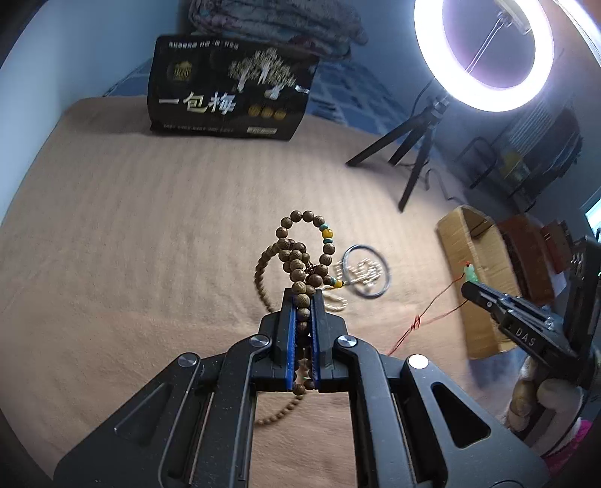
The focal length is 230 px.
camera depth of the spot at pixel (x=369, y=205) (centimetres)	34.3
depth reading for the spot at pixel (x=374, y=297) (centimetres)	25.9
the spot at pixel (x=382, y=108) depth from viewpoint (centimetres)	69.8
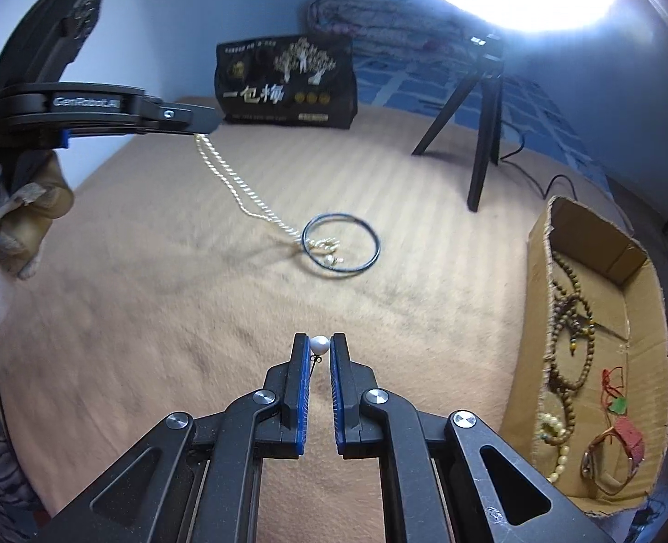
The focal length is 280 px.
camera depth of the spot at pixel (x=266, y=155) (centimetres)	35.8
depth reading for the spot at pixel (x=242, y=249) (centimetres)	25.7
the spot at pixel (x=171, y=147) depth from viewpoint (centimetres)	39.9
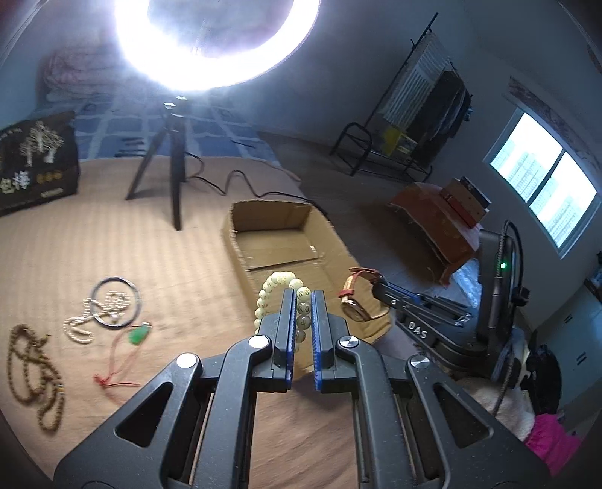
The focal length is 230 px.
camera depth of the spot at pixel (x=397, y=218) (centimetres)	162.4
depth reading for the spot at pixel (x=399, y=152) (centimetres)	198.3
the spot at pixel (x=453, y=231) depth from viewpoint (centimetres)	128.4
